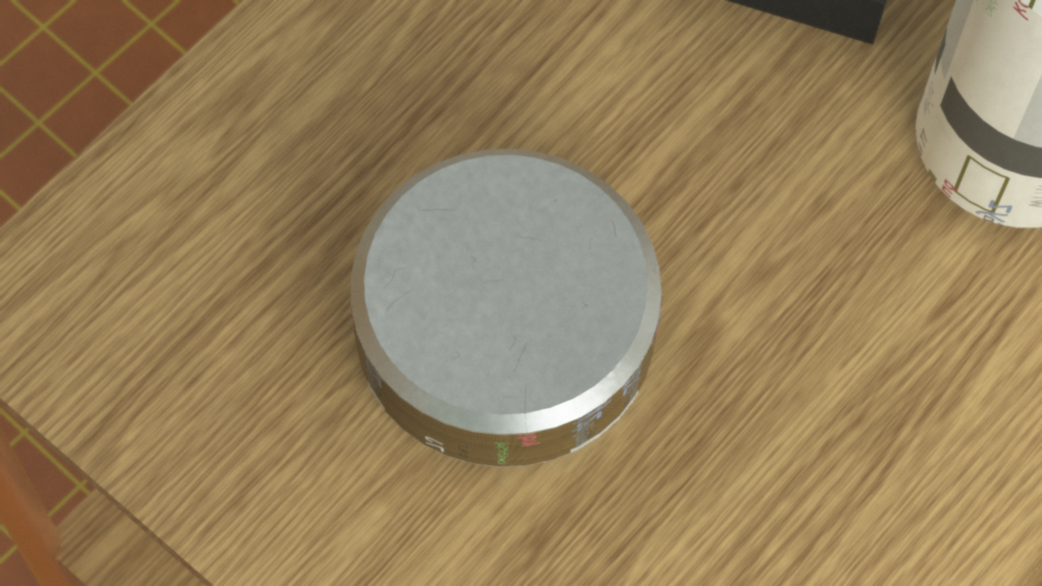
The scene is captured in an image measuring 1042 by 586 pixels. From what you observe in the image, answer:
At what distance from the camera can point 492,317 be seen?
25.25 inches

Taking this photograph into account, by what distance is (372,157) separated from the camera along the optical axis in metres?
0.699

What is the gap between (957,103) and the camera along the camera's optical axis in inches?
25.64

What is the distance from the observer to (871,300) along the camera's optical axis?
683 mm

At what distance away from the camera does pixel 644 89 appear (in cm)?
70.9

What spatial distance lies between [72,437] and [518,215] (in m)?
0.139

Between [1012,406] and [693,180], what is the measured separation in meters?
0.113

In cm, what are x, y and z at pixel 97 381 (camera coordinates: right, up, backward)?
(-11.9, -2.5, -67.0)

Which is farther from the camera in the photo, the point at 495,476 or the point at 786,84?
the point at 786,84

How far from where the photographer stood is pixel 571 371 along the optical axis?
0.635 metres

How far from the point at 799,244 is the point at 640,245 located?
6.2 cm

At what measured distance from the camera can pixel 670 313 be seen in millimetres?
680

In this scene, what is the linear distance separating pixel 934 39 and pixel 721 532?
170mm

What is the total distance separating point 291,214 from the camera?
2.269ft

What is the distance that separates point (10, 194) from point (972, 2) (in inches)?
26.64

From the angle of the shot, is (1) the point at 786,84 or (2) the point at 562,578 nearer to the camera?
(2) the point at 562,578

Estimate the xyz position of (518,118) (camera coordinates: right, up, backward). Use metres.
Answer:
(-0.001, 0.052, -0.705)

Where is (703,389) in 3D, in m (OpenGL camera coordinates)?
(0.052, -0.027, -0.671)

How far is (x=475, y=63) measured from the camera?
0.712m

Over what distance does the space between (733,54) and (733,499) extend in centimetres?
14.0
